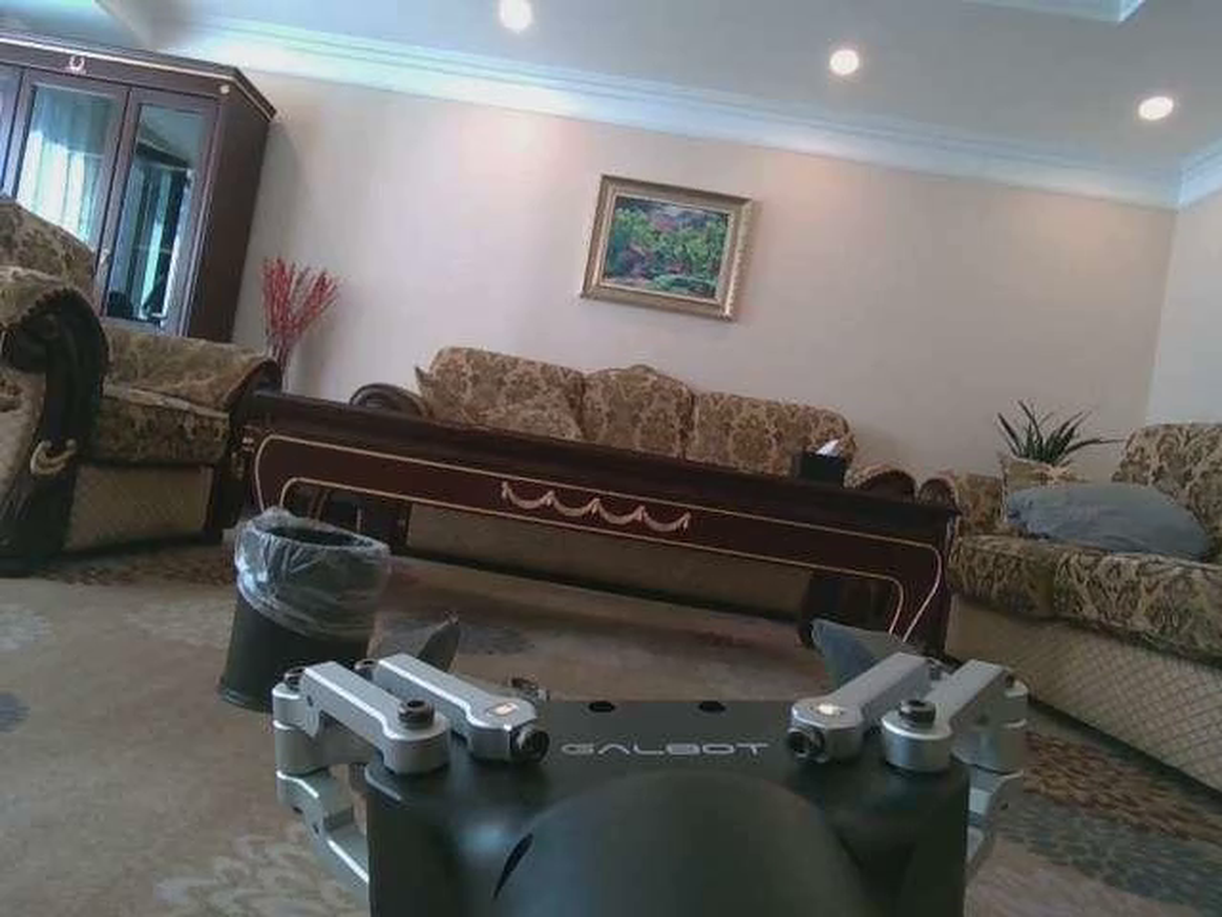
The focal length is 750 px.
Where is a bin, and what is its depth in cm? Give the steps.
Position in the image: (296, 606)
Endpoints: (236, 605), (374, 620)
Apparent size = sqrt((374 - 236)^2 + (620 - 605)^2) = 139 px
Physical size ≈ 21.1 cm
Distance from the camera = focal length * physical size / apparent size = 750 * 21.1 / 139 = 113.8 cm
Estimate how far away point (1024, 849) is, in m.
1.075
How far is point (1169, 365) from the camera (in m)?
3.705
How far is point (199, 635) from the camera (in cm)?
146.1
